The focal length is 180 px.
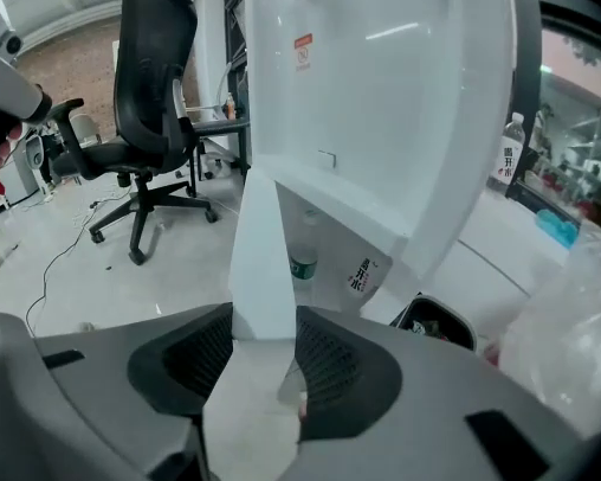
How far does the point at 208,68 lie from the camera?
4.673ft

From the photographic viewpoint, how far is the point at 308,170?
21.1cm

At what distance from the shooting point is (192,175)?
887 millimetres

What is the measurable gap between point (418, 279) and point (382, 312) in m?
0.113

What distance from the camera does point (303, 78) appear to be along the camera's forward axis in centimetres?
16.2

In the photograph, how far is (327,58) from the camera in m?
0.129

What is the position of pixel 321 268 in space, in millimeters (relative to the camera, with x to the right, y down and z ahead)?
(50, 66, 431)

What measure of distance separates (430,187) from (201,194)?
1171mm

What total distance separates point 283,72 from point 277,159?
0.121 m

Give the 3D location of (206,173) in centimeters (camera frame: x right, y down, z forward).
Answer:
(-71.6, -51.4, 119.0)

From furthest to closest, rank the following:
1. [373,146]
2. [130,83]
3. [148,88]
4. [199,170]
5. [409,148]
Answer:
[199,170] > [148,88] > [130,83] > [373,146] > [409,148]

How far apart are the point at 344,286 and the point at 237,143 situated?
1.449 metres

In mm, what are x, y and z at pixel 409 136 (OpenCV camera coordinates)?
(84, -73, 113)

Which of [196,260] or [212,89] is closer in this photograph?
[196,260]

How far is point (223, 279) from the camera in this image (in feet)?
1.860

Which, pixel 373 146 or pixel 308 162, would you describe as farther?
pixel 308 162

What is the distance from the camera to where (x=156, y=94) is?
1.197ft

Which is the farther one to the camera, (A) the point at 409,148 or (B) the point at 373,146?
(B) the point at 373,146

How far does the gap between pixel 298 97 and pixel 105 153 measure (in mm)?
632

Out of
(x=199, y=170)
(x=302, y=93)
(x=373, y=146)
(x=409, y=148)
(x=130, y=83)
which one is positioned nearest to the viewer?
(x=409, y=148)

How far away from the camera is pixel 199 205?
29.40 inches

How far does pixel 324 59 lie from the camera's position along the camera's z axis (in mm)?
131

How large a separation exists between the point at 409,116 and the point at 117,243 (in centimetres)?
107.2
